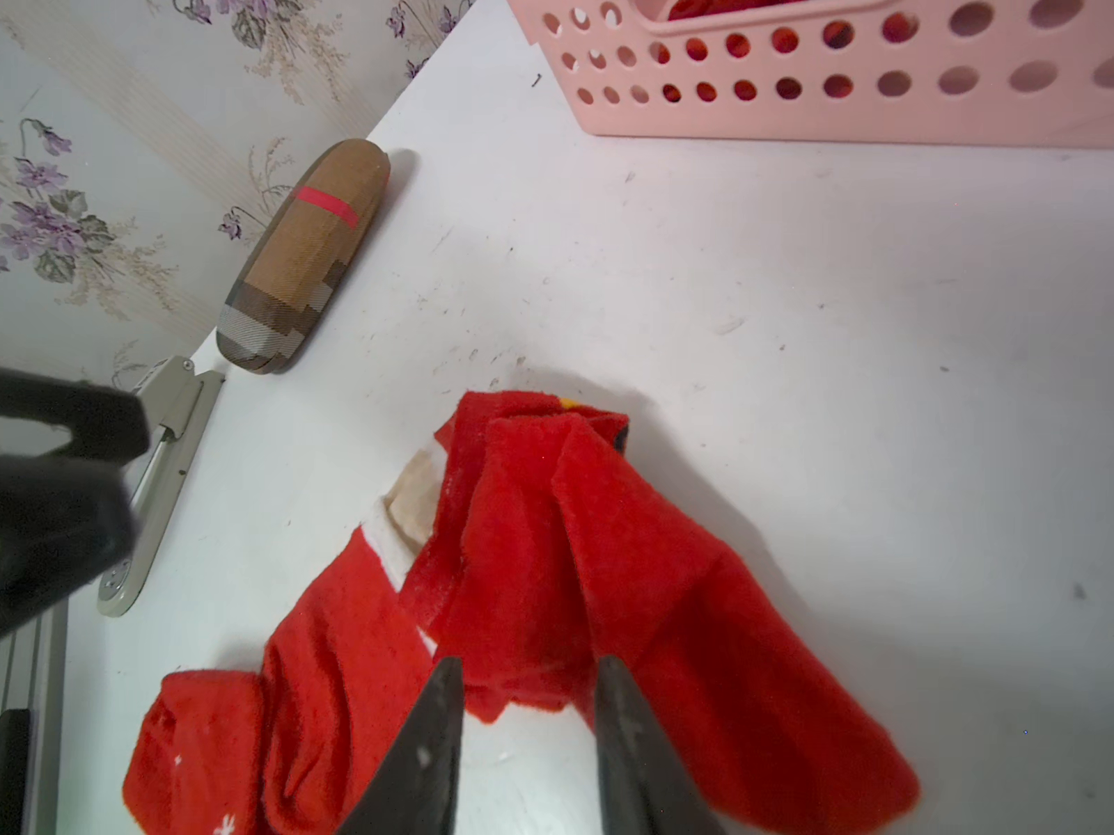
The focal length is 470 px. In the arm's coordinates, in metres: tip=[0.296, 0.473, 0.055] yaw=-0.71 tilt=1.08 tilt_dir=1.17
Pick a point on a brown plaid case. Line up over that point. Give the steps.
Brown plaid case: at (286, 285)
Where the gripper would land: (576, 687)
Gap right in the image ≈ -0.169 m
Gap up in the image ≈ 0.198 m
Image right, in the arm's axes = (cos(yaw), sin(yaw)) = (cos(-0.71), sin(-0.71)) = (0.758, -0.652)
Image up, in the arm's axes = (-sin(yaw), cos(yaw)) = (0.652, 0.758)
Move = gap right × image right + gap up × image up = -0.169 × (0.758, -0.652) + 0.198 × (0.652, 0.758) = (0.001, 0.260) m
Target = tip + move = (0.296, 0.473) + (0.001, 0.260) = (0.297, 0.733) m
Length of the move = √(0.001² + 0.260²) = 0.260 m
Lined up before the move (within 0.02 m)? 0.260 ≥ 0.02, so no
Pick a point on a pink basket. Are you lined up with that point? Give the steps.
Pink basket: at (1066, 74)
Where the gripper would land: (576, 687)
Gap right in the image ≈ 0.138 m
Gap up in the image ≈ 0.119 m
Image right, in the arm's axes = (cos(yaw), sin(yaw)) = (cos(-0.71), sin(-0.71)) = (0.758, -0.652)
Image up, in the arm's axes = (-sin(yaw), cos(yaw)) = (0.652, 0.758)
Move = gap right × image right + gap up × image up = 0.138 × (0.758, -0.652) + 0.119 × (0.652, 0.758) = (0.182, 0.000) m
Target = tip + move = (0.296, 0.473) + (0.182, 0.000) = (0.478, 0.473) m
Length of the move = √(0.182² + 0.000²) = 0.182 m
Lined up (within 0.02 m)? 0.182 ≥ 0.02, so no
